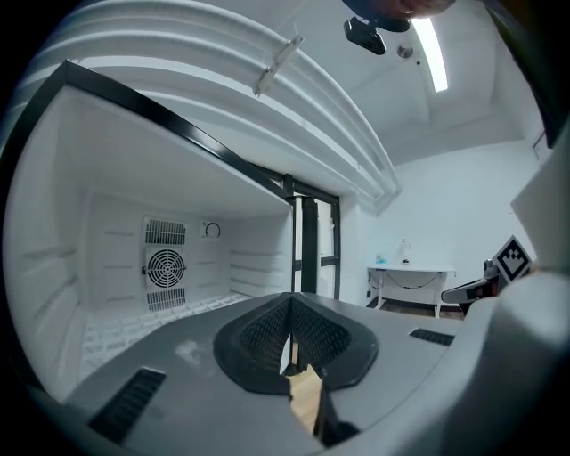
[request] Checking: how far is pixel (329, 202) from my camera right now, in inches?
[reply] approximately 67.2 in
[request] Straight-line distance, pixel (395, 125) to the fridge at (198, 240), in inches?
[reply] approximately 112.0 in
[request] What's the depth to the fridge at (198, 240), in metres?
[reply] approximately 0.299 m
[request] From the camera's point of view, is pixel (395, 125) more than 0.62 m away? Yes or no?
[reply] yes
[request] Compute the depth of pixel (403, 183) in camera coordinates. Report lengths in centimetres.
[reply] approximately 180.5 cm
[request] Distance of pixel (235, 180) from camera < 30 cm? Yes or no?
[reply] yes
